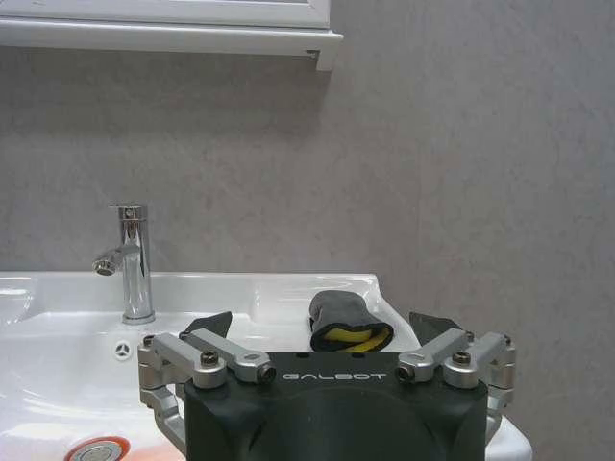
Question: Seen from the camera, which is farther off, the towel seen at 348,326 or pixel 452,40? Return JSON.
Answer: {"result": "pixel 452,40"}

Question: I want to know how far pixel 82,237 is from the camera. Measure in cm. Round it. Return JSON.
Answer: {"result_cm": 66}

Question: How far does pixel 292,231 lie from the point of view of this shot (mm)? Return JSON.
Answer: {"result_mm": 676}

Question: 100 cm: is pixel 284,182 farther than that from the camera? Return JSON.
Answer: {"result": false}

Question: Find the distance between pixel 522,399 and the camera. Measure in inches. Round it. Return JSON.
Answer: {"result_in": 28}

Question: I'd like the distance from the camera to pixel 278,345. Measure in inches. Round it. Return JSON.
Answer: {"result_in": 21}

